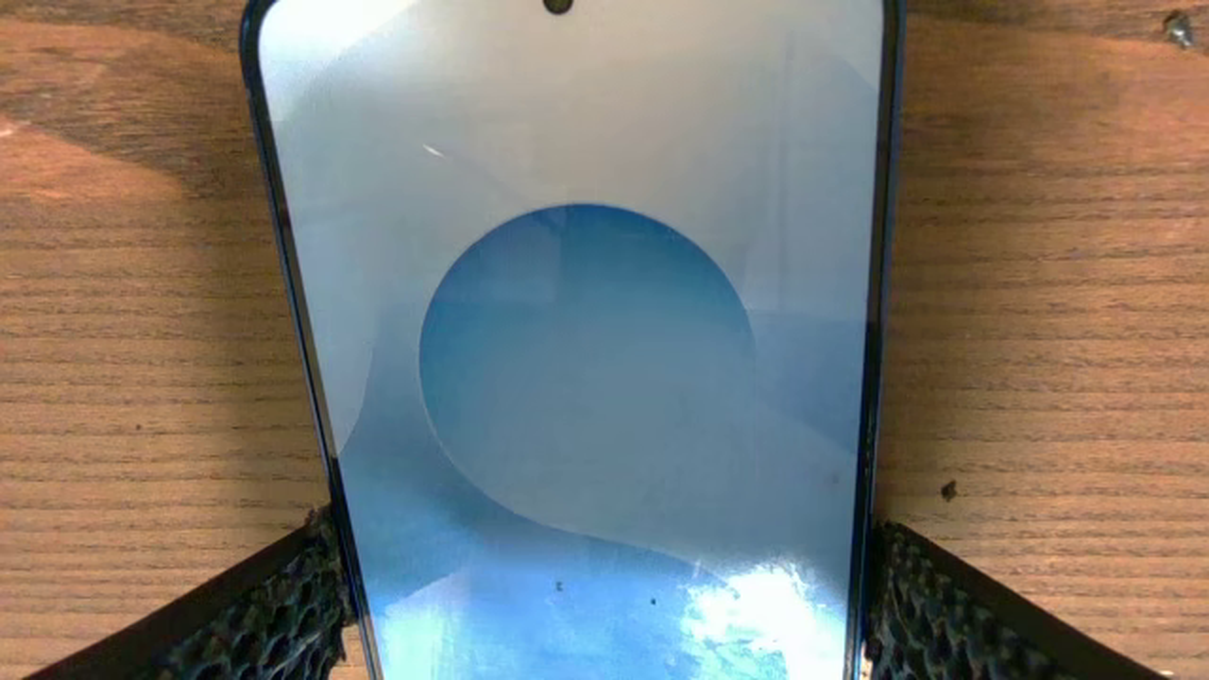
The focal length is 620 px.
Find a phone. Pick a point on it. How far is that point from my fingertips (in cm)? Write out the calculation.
Where the fingertips would meet: pixel (603, 557), depth ≈ 9.5 cm
Phone: pixel (580, 172), depth ≈ 7.4 cm
Ahead = object depth - fingertip depth = 7.4 - 9.5 = -2.1 cm
Right of the fingertips ≈ -0.2 cm
Down from the fingertips ≈ -5.4 cm
Distance = √(ahead² + right² + down²) = √((-2.1)² + (-0.2)² + (-5.4)²) = 5.8 cm
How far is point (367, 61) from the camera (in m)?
0.072
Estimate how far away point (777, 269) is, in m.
0.077
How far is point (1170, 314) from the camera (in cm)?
8.6
